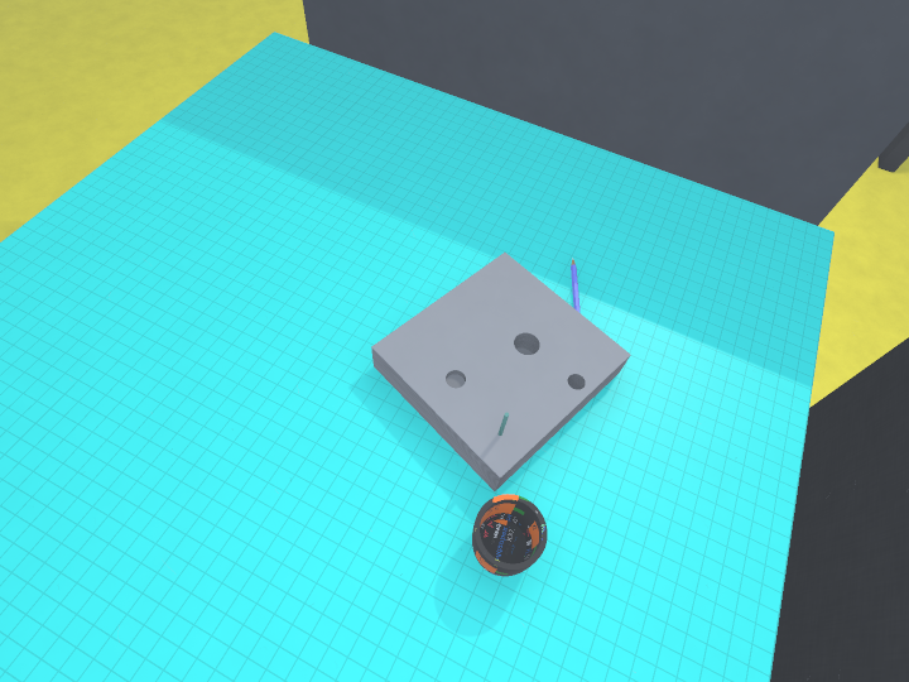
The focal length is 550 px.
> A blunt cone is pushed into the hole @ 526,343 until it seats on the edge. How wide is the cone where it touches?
27 millimeters
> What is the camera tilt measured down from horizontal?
58°
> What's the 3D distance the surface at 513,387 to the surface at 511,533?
136 millimeters
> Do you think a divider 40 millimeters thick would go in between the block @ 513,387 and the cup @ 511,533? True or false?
False
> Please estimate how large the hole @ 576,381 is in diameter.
18 millimeters
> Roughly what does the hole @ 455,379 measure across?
20 millimeters
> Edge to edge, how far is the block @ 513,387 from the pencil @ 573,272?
8 millimeters
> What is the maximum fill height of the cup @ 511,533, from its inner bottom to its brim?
52 millimeters
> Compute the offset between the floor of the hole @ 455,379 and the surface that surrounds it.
8 millimeters
